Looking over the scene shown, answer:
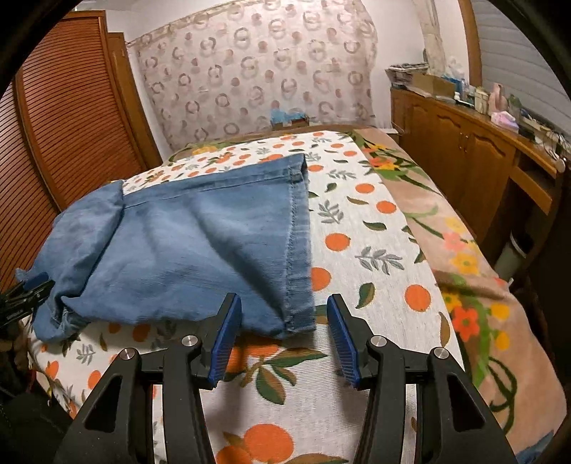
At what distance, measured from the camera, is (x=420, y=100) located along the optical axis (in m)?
1.12

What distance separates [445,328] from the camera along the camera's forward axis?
0.380 feet

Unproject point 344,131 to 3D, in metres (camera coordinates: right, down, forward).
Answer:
(0.381, -0.702, 1.218)

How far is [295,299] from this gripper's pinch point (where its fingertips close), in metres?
0.01

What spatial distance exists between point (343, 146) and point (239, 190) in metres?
0.21

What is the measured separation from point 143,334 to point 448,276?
0.52 meters

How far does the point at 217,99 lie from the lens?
5.597 feet

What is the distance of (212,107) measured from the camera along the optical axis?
5.761 ft

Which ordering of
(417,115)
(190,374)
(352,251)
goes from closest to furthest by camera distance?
(190,374) → (352,251) → (417,115)

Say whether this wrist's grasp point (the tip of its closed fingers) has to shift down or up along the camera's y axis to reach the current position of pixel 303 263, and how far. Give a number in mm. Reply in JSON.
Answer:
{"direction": "up", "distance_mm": 23}

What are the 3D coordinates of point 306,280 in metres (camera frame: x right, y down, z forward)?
(0.016, 0.024, 0.149)

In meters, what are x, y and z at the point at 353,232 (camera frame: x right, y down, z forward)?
(0.068, -0.012, 0.206)

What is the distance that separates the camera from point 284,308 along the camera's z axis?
0.453ft

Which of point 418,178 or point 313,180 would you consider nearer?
point 313,180

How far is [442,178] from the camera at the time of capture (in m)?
1.15

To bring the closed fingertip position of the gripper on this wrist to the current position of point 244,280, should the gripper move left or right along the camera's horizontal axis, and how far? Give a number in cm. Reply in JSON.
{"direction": "left", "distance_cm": 3.0}

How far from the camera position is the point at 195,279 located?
168mm

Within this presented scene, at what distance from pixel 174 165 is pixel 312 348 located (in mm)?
475

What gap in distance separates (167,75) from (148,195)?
2149 mm

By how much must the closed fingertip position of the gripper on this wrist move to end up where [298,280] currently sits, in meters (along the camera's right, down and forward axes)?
(0.010, -0.012, 0.021)

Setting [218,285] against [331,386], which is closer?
[331,386]

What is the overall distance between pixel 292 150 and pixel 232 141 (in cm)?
115.7

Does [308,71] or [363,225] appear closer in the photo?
[363,225]

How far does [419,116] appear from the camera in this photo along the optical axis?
122.2 cm

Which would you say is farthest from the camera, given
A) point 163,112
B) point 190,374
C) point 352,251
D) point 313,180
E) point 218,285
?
point 163,112

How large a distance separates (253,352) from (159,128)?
8.319 feet

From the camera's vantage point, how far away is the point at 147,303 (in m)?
0.16
